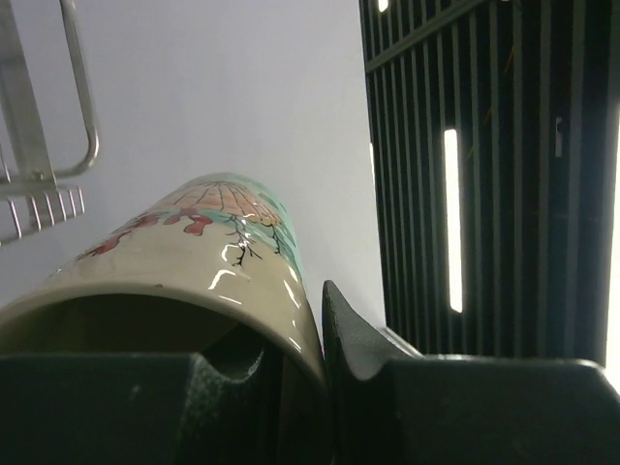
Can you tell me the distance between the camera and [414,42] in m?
1.993

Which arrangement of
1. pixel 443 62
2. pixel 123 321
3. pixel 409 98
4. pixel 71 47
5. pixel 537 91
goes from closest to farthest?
pixel 123 321, pixel 71 47, pixel 537 91, pixel 443 62, pixel 409 98

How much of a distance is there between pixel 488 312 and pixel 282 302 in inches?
88.19

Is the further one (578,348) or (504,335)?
(504,335)

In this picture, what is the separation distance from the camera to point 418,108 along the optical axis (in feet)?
6.965

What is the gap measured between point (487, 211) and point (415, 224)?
61.3cm

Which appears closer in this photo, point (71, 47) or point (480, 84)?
point (71, 47)

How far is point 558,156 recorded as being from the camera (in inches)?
57.69

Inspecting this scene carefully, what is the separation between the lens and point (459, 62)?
178.0cm

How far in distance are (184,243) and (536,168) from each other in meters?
1.827

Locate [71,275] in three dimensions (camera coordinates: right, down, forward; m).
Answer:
(-0.053, 0.009, 0.084)

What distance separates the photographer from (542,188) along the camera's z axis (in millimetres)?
1530

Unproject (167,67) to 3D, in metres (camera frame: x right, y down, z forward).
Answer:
(-0.291, -0.338, 0.763)

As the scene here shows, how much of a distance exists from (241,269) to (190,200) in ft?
0.169

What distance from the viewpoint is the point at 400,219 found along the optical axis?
2627mm

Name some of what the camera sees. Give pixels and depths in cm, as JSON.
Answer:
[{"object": "cream mug", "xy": [194, 252], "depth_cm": 9.3}]

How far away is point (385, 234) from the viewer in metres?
2.876

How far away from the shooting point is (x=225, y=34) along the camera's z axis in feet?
2.562
